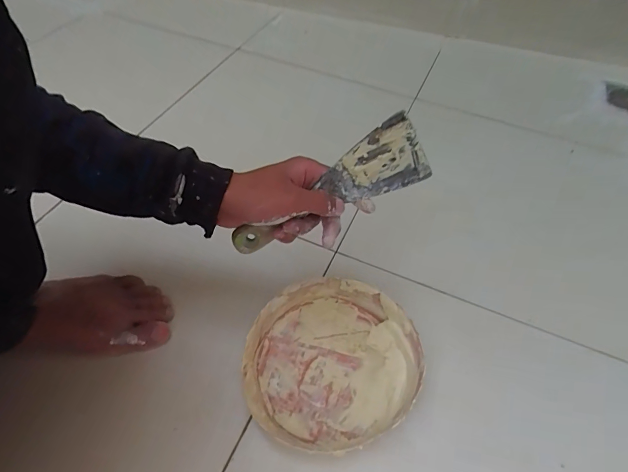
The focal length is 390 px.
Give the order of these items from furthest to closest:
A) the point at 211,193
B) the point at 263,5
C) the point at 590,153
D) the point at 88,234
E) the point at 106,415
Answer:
the point at 263,5, the point at 590,153, the point at 88,234, the point at 106,415, the point at 211,193

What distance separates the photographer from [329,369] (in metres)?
0.438

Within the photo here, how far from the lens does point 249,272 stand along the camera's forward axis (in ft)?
1.700

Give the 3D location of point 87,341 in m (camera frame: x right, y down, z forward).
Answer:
(-0.241, 0.112, 0.421)

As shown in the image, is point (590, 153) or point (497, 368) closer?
point (497, 368)

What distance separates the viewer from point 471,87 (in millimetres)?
1184

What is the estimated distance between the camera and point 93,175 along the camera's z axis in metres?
0.335

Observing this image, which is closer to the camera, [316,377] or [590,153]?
[316,377]

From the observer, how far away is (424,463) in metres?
0.382

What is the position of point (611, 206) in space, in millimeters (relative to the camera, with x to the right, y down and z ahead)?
(431, -43, 565)

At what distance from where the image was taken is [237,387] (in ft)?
1.418

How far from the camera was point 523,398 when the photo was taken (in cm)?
42.9

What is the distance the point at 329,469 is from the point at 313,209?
25.1 cm

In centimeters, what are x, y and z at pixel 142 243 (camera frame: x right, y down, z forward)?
(-22.3, 1.0, 51.4)

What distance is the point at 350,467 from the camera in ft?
1.250

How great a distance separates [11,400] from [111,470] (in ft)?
0.378

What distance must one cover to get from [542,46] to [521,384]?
2.931 feet

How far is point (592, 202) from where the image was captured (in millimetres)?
569

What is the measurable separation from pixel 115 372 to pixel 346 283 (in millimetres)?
264

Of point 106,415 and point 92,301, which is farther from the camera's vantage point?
point 92,301

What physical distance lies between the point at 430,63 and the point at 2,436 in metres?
0.923

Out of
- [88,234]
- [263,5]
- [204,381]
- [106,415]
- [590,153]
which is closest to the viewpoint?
[106,415]

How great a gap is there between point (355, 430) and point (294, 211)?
0.769 feet
